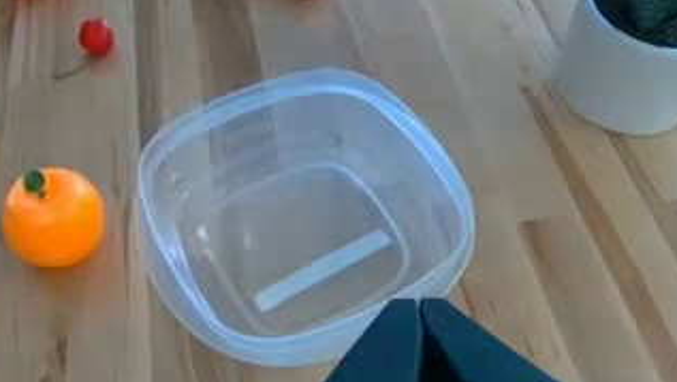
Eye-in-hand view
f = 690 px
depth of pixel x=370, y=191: 0.441 m
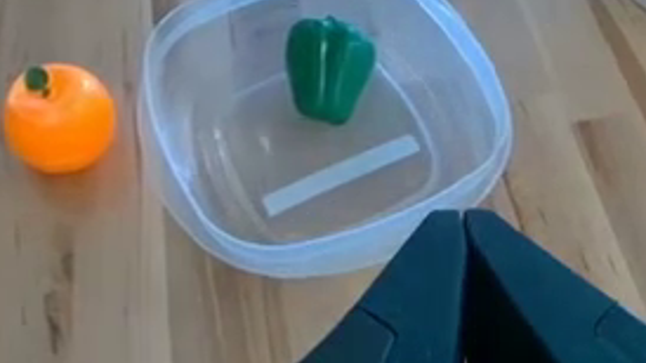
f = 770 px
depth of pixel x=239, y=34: 0.456 m
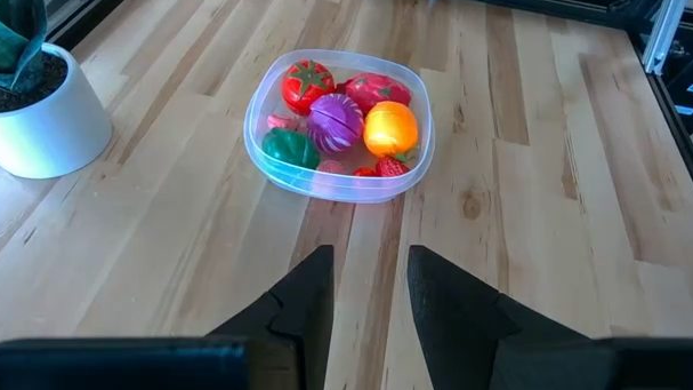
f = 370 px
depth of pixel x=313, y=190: 0.314 m
